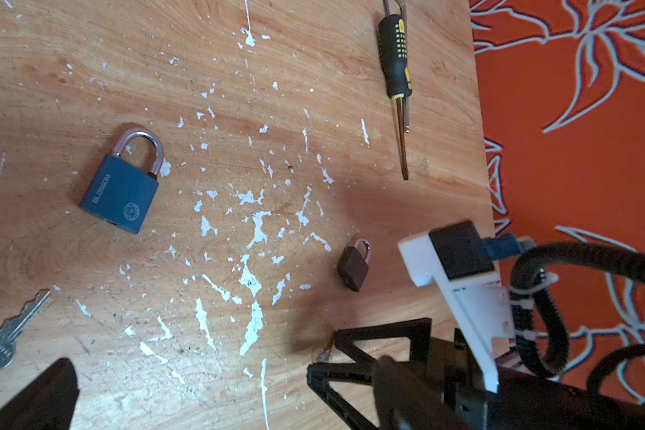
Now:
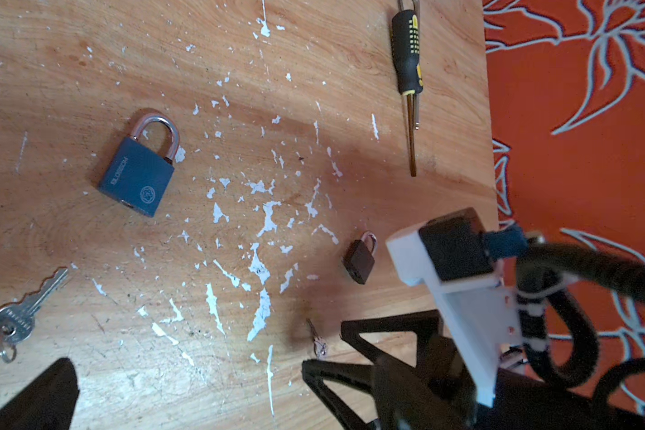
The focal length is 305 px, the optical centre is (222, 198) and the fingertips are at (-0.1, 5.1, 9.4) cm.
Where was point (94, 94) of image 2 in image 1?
[75, 111]
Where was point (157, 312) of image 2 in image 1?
[144, 331]
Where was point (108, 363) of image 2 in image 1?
[95, 386]
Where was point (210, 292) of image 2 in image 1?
[200, 307]
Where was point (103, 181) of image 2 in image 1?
[84, 199]
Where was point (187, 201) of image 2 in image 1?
[174, 216]
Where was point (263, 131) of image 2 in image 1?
[251, 141]
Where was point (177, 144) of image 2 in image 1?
[162, 158]
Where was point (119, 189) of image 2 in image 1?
[101, 207]
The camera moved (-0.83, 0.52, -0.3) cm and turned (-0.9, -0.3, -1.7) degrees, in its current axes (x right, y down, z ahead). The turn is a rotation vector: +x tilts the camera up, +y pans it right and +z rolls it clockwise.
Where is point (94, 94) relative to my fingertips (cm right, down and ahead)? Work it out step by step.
Match in image 1: (75, 111)
Lens distortion: small
With the camera's turn undone = (75, 111) rotated by (0.9, 0.3, 1.7) degrees = (79, 102)
Shift in x = 79 − 94 = -15 px
Pixels from centre = 79 − 222 = -143 px
Depth = (focal length × move right − pixels from centre × move ahead) ÷ shift = (305 × (-0.83) − (-143) × (-0.3)) ÷ (-15) = (-253.15 − 42.9) ÷ (-15) = -296.05 ÷ (-15) = 19.7 cm
Right of the camera ≈ -8.2 cm
Down from the camera ≈ -6.3 cm
From the fingertips = (right, down, depth) − fingertips = (-8.2, -6.3, 19.7) − (-0.1, 5.1, 9.4) = (-8.1, -11.4, 10.3) cm
Between the fingers? no
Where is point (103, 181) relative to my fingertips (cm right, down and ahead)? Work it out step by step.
Match in image 1: (84, 199)
Lens distortion: small
With the camera's turn undone = (84, 199) rotated by (0.9, 0.3, 1.7) degrees = (86, 190)
Shift in x = 86 − 103 = -17 px
Pixels from centre = 86 − 222 = -136 px
Depth = (focal length × move right − pixels from centre × move ahead) ÷ shift = (305 × (-0.83) − (-136) × (-0.3)) ÷ (-17) = (-253.15 − 40.8) ÷ (-17) = -293.95 ÷ (-17) = 17.3 cm
Right of the camera = (x − centre x) × depth ÷ focal length = (103 − 222) × 17.3 ÷ 305 = -6.7 cm
Down from the camera = (y − centre y) × depth ÷ focal length = (181 − 198) × 17.3 ÷ 305 = -1.0 cm
From the fingertips = (right, down, depth) − fingertips = (-6.7, -1.0, 17.3) − (-0.1, 5.1, 9.4) = (-6.6, -6.1, 7.9) cm
Between the fingers? no
